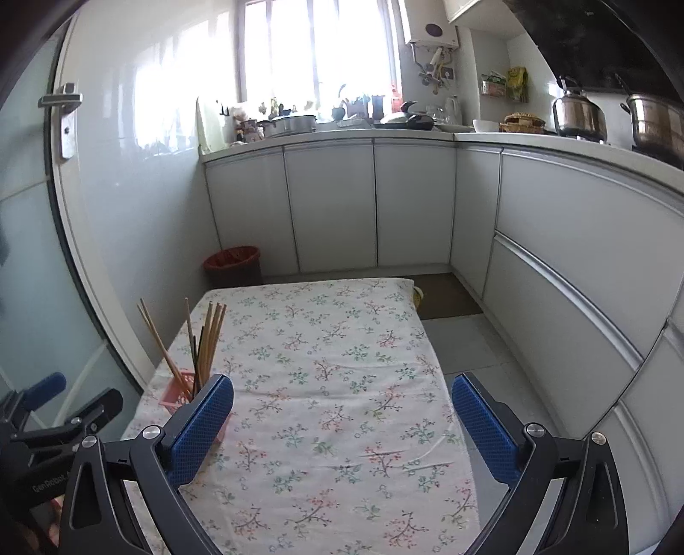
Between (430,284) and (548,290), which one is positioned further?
(430,284)

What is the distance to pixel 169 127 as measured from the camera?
26.73 inches

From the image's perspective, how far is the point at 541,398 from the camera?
25.34 inches

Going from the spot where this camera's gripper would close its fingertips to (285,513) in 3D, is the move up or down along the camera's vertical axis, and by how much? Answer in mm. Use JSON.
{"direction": "down", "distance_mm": 245}

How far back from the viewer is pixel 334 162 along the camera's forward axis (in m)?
1.05

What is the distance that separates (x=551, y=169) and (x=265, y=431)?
89.8 cm

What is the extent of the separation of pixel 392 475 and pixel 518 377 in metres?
0.73

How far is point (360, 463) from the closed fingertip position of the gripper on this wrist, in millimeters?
274

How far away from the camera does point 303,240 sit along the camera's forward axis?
1.24 m

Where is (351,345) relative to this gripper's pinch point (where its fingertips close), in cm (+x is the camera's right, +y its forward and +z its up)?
(1.5, 41.1, -5.7)

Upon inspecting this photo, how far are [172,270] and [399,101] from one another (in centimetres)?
160.7

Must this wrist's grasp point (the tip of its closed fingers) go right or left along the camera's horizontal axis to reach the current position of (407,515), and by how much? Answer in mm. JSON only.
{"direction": "right", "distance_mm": 80}

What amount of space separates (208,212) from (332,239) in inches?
24.67

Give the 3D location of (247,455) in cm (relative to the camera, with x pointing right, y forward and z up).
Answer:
(-14.7, 33.5, -23.9)

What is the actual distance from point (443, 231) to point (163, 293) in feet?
4.18

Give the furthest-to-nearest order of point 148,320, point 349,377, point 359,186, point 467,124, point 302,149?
point 467,124 → point 359,186 → point 302,149 → point 349,377 → point 148,320

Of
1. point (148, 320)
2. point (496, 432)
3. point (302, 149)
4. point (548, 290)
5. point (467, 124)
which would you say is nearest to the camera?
point (496, 432)

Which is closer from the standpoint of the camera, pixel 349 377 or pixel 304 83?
pixel 349 377

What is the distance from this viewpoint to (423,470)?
0.30 meters

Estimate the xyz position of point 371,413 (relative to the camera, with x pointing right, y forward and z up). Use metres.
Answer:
(0.045, 0.396, -0.183)

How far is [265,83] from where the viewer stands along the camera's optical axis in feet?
4.17

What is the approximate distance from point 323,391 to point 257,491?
0.21m

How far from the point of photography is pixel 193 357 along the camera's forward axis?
0.33m

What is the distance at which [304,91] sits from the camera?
1.31m

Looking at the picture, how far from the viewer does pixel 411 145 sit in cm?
101.4

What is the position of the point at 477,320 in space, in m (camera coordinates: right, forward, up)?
(0.591, 1.053, -0.092)

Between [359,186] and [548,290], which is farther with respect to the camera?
[359,186]
